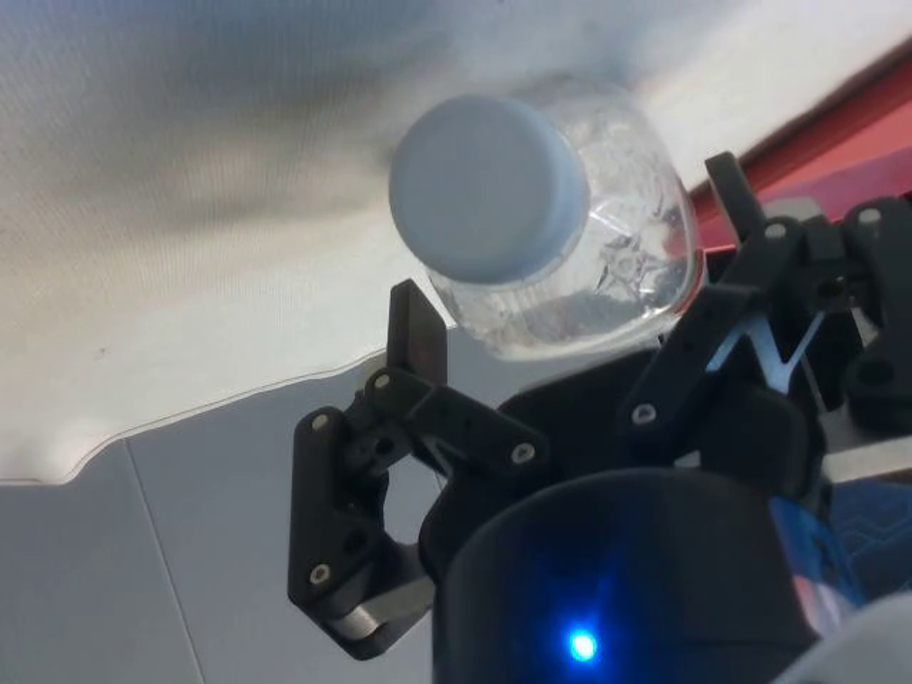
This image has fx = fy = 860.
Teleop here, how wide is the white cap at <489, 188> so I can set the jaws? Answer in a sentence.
A gripper closing on the white cap at <489, 188> needs an opening of about 1.2 inches.
